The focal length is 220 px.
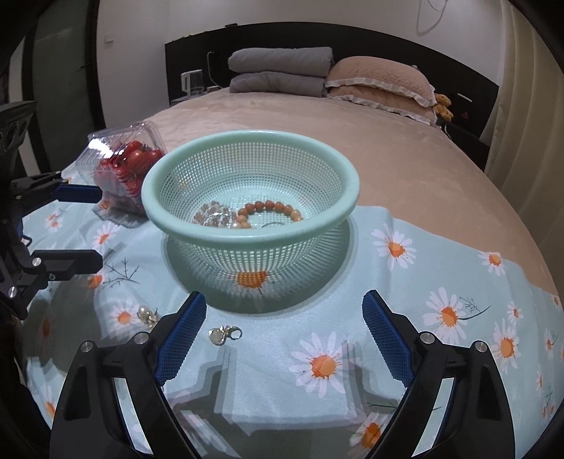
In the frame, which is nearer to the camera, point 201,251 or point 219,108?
point 201,251

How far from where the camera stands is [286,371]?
0.14 meters

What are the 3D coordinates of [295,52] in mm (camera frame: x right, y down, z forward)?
(84, -1080, 944)

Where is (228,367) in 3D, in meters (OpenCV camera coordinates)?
(-0.039, 0.099, 0.138)

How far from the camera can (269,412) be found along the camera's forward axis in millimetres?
112

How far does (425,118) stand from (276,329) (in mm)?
1318

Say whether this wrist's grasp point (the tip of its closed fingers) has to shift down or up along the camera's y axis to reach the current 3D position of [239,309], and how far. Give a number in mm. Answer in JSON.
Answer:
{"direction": "down", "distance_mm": 27}

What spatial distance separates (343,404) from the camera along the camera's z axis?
117 mm

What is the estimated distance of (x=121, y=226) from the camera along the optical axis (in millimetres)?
235

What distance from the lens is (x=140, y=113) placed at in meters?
1.53

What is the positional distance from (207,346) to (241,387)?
0.04 m

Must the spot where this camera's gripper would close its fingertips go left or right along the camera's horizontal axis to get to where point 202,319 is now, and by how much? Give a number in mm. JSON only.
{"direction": "left", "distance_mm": 45}

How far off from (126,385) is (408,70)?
161.9 centimetres

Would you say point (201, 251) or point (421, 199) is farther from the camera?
point (421, 199)

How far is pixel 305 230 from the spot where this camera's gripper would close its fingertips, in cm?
4.2

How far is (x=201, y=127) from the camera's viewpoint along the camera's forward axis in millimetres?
519

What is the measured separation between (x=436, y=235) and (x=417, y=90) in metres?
1.15

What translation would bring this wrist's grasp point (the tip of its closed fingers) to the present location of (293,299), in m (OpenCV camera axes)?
(0.009, 0.020, 0.055)

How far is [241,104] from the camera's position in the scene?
0.77m

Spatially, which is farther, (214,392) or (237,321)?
(237,321)

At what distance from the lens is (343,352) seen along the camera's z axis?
148mm

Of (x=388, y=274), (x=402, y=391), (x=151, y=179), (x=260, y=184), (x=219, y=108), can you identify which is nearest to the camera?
(x=402, y=391)

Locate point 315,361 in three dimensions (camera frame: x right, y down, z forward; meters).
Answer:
(0.026, 0.096, 0.144)

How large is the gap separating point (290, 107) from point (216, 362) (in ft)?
2.79

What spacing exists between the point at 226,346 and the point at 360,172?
13.04 inches

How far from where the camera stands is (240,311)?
0.574ft

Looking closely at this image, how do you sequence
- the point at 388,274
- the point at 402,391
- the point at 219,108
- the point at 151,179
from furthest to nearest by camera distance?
the point at 219,108
the point at 388,274
the point at 151,179
the point at 402,391
